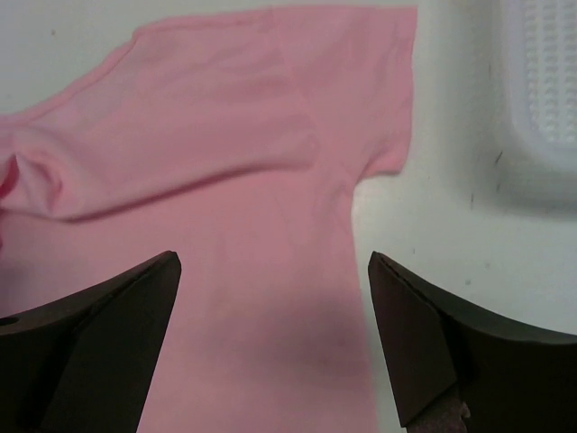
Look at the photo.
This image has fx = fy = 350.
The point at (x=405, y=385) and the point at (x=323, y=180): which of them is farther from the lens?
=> point at (x=323, y=180)
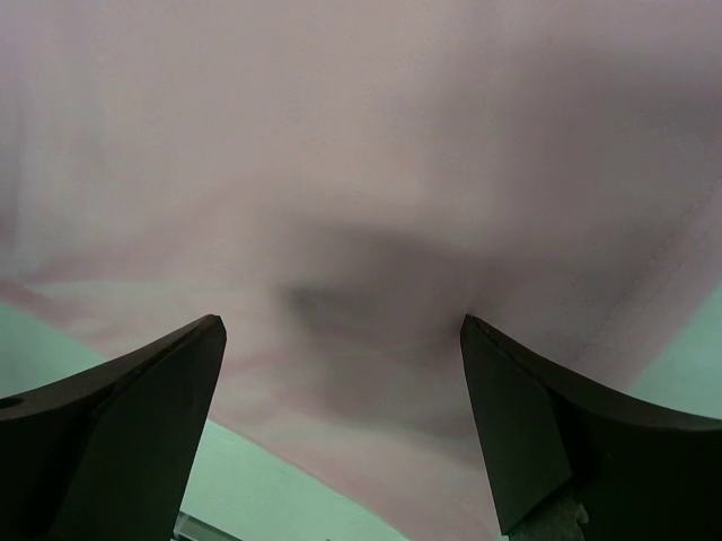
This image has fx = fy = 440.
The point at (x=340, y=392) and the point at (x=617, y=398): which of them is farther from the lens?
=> point at (x=340, y=392)
